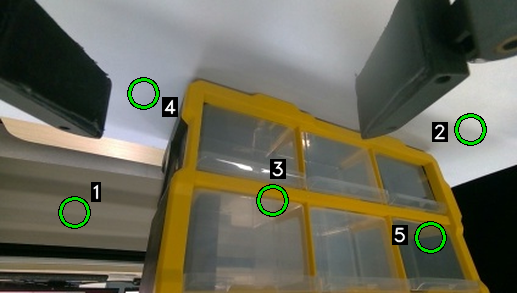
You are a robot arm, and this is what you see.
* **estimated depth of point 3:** 25.8 cm.
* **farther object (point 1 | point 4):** Point 1.
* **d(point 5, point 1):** 147.5 cm.
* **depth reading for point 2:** 37.6 cm.
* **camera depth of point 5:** 34.1 cm.
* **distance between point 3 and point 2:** 32.1 cm.
